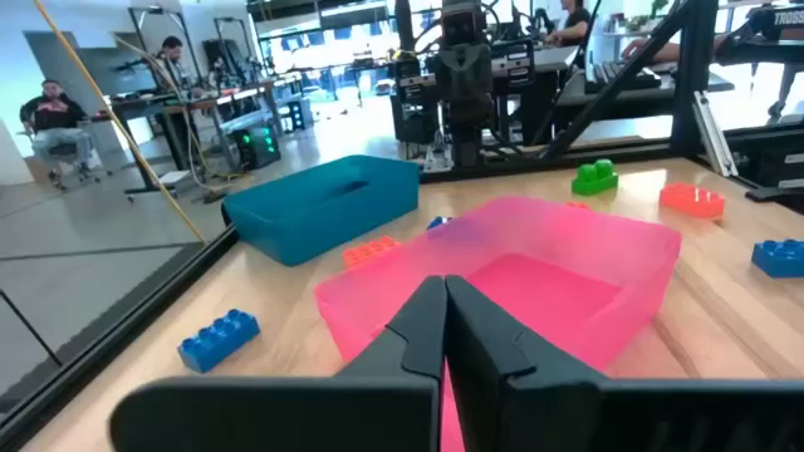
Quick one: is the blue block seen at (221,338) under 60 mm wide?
Yes
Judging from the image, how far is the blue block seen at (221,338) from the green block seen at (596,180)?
521 mm
